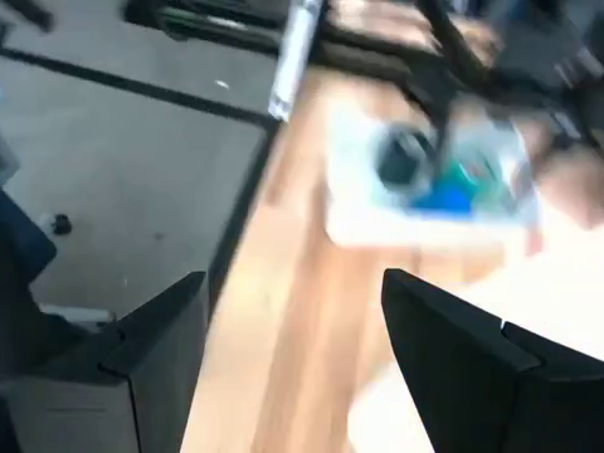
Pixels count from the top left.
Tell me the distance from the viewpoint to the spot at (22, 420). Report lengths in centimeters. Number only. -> 3.5
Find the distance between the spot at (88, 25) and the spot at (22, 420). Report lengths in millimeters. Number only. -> 2023
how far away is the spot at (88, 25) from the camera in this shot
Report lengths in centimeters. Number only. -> 164.3
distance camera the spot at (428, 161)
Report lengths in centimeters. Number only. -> 43.0
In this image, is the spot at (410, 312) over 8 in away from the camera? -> no
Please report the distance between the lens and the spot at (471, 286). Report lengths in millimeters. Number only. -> 434
